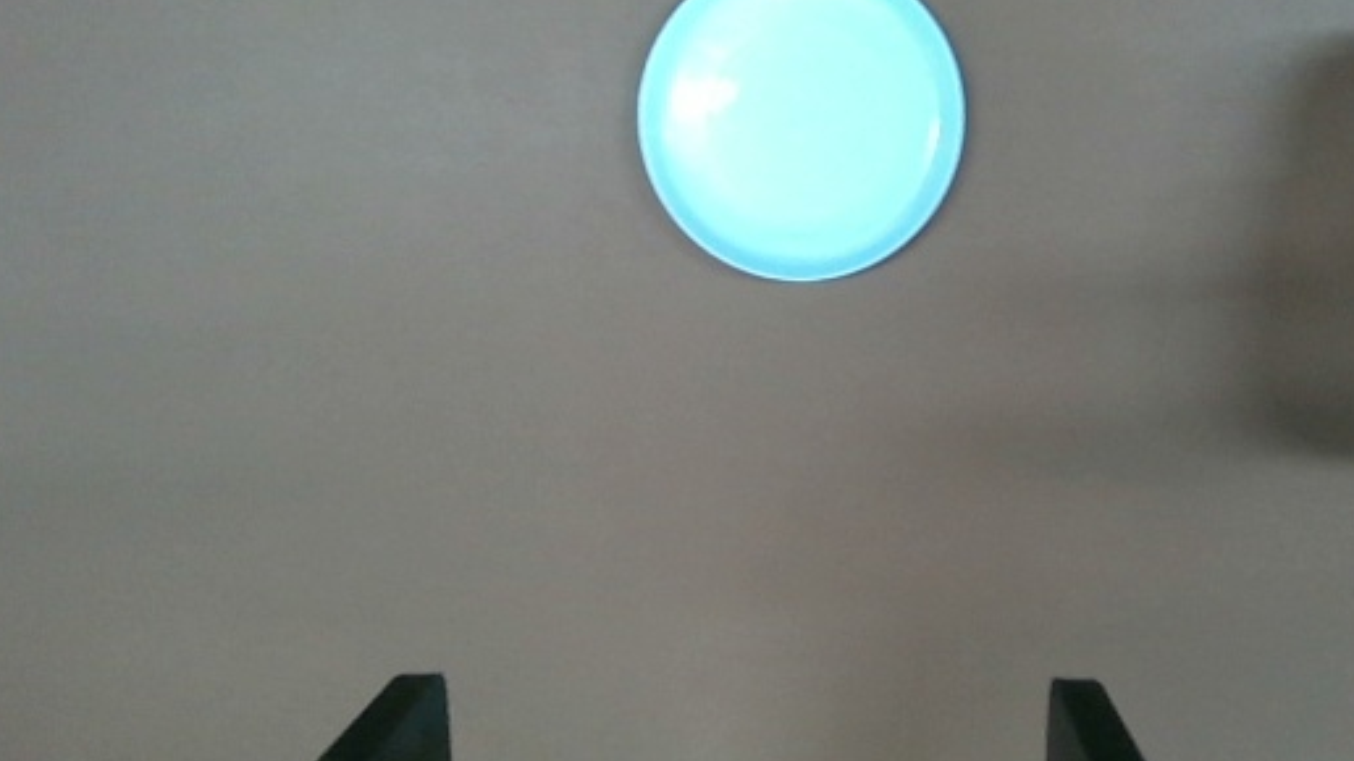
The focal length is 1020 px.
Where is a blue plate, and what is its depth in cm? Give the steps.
Location: (799, 85)
Opposite edges: (638, 115), (961, 115)
Span in pixels = 961 - 638 = 323 px
Physical span ≈ 18.6 cm
Depth = focal length × physical span / span in pixels = 1020 × 18.6 / 323 = 58.7 cm
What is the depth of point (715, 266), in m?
0.615
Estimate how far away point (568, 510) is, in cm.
64.4
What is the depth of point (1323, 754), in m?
0.663
